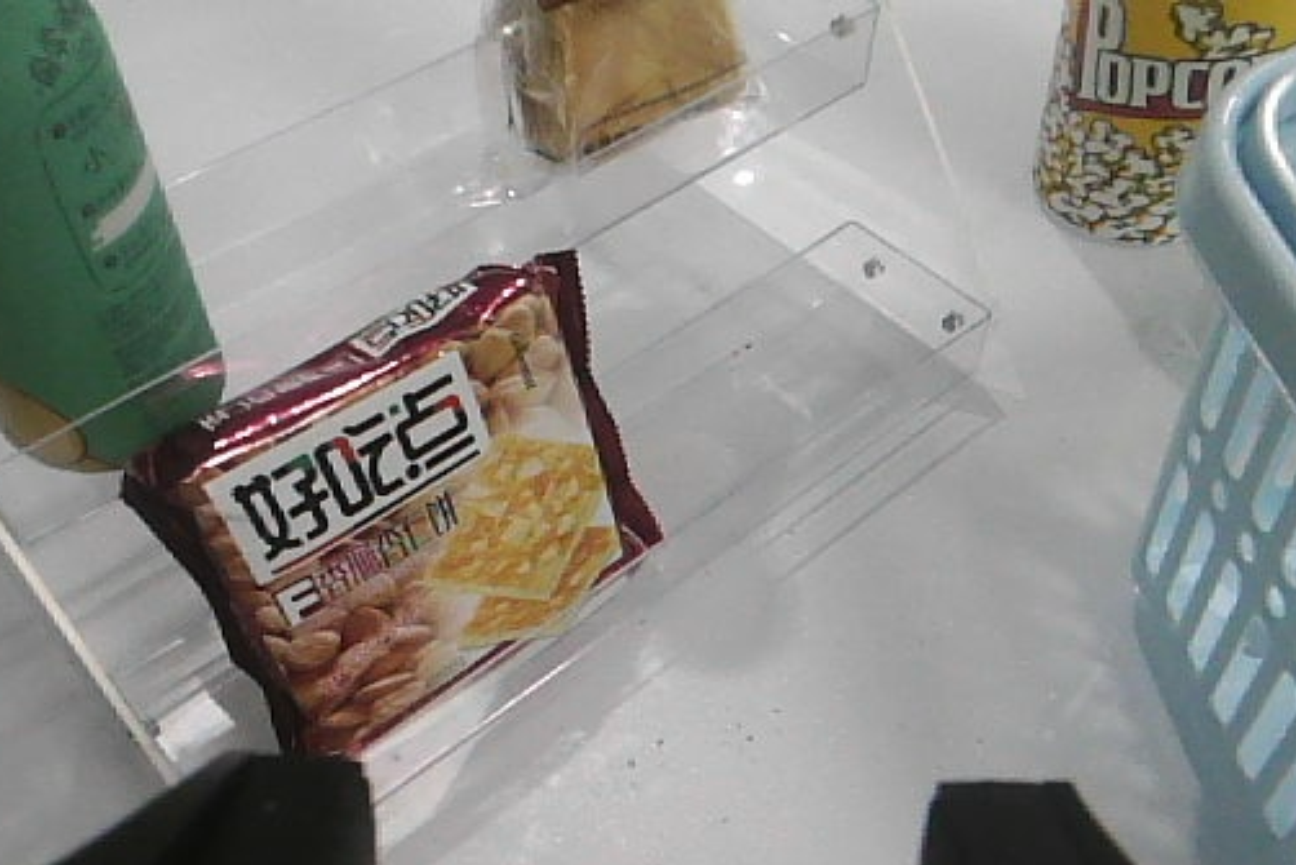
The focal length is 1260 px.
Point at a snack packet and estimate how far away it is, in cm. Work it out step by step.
Position in the image: (401, 509)
Opposite edges: (219, 622), (595, 390)
Apparent size = sqrt((595 - 219)^2 + (622 - 390)^2) = 442 px
Real size: about 13.4 cm
Distance from the camera = focal length * real size / apparent size = 1260 * 13.4 / 442 = 38.2 cm
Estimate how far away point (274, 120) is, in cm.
62.8
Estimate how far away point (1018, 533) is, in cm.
47.8
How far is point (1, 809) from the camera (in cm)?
40.9
